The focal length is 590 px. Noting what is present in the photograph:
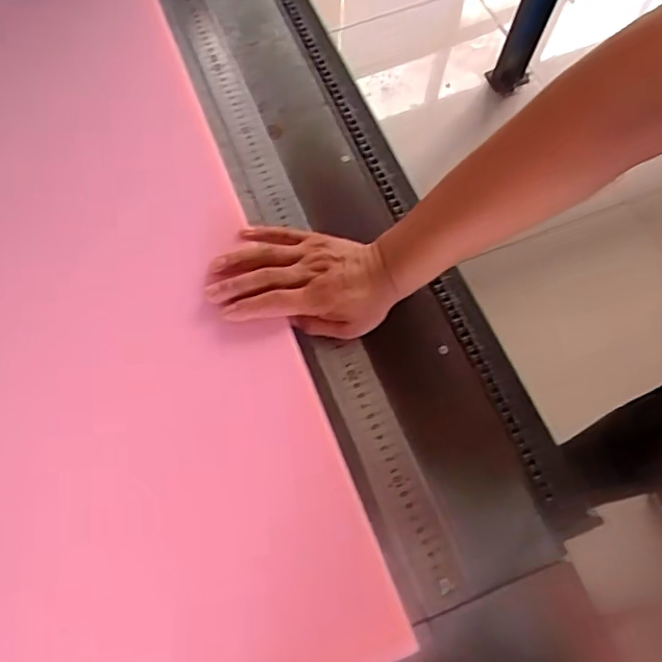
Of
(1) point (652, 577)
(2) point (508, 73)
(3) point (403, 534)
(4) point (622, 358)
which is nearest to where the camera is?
(3) point (403, 534)

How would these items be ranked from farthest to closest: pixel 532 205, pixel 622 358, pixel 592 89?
pixel 622 358, pixel 532 205, pixel 592 89

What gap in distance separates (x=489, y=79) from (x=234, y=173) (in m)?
1.18

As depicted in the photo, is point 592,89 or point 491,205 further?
point 491,205

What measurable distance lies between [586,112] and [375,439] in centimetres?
31.0

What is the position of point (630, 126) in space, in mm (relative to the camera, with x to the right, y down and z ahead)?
(200, -138, 398)

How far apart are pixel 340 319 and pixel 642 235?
1.01m

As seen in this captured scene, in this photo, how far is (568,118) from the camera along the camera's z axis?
41.1 centimetres

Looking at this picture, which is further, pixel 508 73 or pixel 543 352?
pixel 508 73

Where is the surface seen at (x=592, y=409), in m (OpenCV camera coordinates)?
(0.576, 0.168, 1.374)

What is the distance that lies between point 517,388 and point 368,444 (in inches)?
5.78

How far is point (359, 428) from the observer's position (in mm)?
538

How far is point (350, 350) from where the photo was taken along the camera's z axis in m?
0.56

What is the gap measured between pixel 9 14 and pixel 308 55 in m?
0.41

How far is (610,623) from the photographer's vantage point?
119.2cm

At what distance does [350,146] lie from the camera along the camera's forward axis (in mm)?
632

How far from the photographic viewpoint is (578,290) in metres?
1.33

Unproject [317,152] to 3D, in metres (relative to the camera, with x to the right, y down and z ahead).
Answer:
(-0.016, -0.204, 0.654)

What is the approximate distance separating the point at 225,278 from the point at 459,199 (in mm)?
209

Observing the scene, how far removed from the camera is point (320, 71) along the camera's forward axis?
2.192ft

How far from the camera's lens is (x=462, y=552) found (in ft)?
1.66

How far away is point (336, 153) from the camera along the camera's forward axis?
65.1 cm

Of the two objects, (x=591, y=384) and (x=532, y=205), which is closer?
(x=532, y=205)
